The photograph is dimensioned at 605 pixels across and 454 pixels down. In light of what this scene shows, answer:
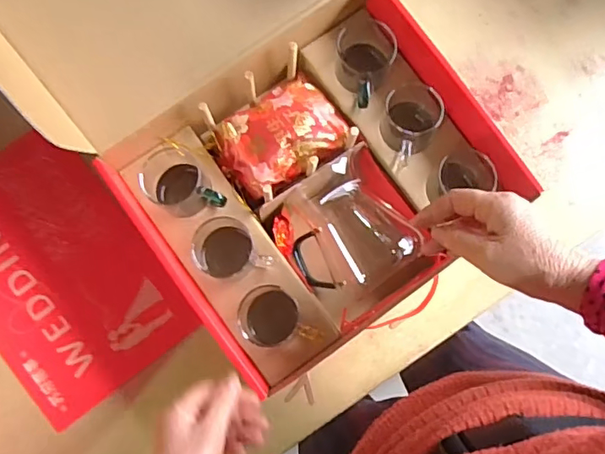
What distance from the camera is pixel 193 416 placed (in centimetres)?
43.2

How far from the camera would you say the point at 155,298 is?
0.585m

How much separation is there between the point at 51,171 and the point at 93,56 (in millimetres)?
174

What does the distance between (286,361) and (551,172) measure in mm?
387

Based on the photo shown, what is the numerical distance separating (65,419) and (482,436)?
0.451m

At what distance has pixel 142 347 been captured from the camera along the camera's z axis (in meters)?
0.579

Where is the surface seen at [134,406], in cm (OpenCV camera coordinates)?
(-18.5, 19.8, 56.7)

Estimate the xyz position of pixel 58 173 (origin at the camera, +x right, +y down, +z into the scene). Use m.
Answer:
(-0.275, -0.059, 0.600)

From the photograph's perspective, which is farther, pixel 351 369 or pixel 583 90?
pixel 583 90

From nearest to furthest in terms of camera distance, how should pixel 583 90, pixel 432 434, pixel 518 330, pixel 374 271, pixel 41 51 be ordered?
pixel 432 434, pixel 41 51, pixel 374 271, pixel 583 90, pixel 518 330

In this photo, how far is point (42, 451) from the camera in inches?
21.75

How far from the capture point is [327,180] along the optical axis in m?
0.587

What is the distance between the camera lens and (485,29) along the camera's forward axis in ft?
2.137

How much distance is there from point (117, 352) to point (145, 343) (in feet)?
0.101

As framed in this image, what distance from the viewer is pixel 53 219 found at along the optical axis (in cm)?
59.3

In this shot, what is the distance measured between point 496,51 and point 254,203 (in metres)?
0.355

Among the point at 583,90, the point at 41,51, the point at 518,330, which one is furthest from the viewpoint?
the point at 518,330

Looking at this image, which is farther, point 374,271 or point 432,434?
point 374,271

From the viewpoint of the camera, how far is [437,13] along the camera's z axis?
649 mm

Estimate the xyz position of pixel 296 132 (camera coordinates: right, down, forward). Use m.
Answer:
(-0.006, -0.095, 0.538)

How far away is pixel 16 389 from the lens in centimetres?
56.7

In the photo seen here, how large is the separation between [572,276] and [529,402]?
0.304ft

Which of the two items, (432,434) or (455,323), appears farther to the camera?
(455,323)
